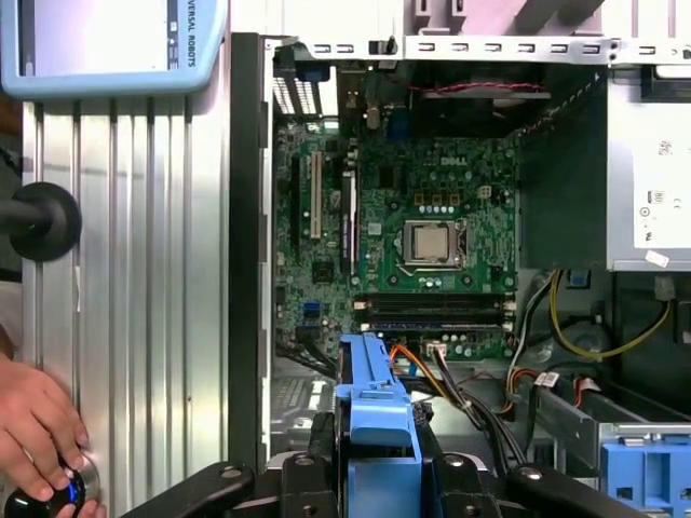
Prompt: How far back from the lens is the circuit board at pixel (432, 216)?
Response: 43.3cm

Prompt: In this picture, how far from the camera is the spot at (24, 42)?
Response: 42.5cm

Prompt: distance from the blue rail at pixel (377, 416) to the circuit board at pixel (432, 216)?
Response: 33.1cm

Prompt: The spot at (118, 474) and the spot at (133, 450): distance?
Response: 3.0cm

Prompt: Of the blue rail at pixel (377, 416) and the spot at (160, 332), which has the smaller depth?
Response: the blue rail at pixel (377, 416)

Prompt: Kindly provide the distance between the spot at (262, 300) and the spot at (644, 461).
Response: 27.4cm

